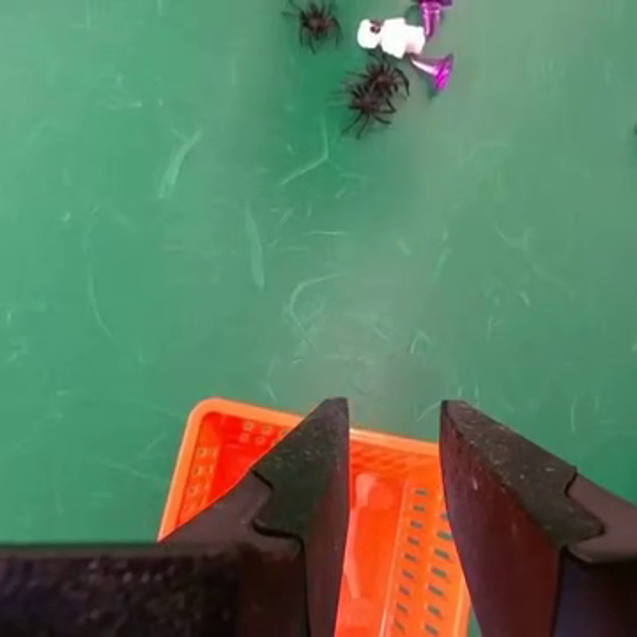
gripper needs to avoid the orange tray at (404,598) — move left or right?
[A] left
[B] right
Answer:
A
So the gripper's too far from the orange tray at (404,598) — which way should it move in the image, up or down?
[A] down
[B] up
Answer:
A
